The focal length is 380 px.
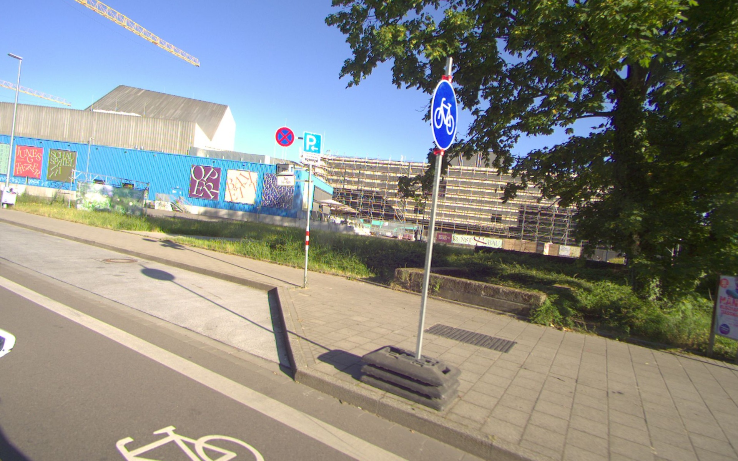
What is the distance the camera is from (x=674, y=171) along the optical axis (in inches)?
287

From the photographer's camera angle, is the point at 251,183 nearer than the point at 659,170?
No

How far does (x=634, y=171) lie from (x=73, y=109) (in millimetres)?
96002

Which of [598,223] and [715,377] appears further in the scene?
[598,223]

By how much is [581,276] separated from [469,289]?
22.9 feet

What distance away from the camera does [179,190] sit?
53.3 metres

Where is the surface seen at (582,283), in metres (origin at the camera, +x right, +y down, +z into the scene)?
(5.82, 1.13, 10.41)

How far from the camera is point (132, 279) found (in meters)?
8.08

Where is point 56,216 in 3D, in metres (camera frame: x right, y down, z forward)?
(-16.46, -1.20, 19.86)

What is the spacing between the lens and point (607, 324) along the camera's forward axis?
7097mm

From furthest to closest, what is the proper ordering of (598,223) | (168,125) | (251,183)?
(168,125)
(251,183)
(598,223)

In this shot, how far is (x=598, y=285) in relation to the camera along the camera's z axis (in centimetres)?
1133

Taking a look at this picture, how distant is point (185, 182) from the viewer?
175 feet

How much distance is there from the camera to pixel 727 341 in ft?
22.0

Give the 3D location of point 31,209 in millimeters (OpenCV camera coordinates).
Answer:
(-19127, -1697, 21377)

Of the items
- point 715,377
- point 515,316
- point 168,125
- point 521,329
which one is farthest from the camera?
point 168,125

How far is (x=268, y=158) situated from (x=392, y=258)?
50.5 m

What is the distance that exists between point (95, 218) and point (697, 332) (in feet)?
72.9

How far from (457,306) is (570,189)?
639cm

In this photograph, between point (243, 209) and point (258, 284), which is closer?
point (258, 284)

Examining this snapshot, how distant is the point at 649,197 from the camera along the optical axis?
7833mm

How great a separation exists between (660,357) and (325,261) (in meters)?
8.30

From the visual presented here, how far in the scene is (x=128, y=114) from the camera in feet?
257
